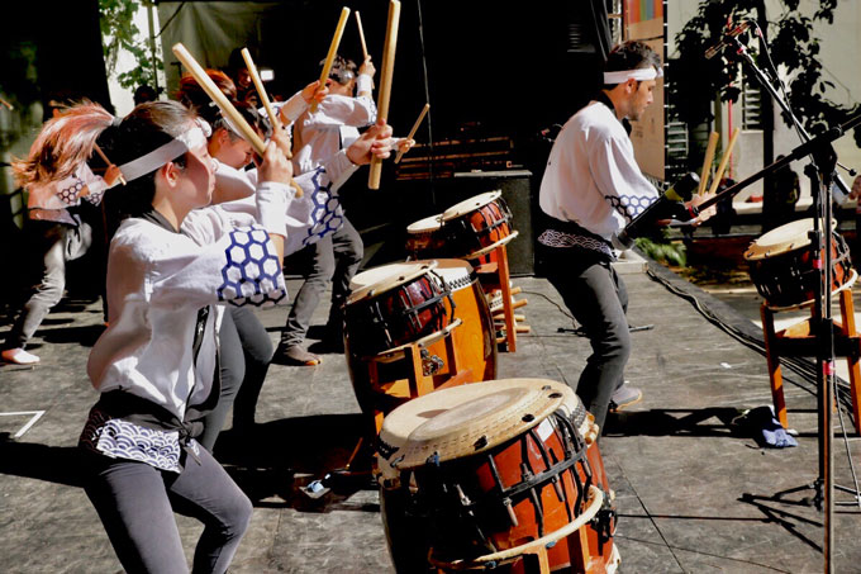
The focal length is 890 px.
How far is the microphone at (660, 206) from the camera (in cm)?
321.5
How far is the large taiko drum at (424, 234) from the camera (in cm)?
621.1
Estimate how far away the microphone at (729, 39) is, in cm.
337.5
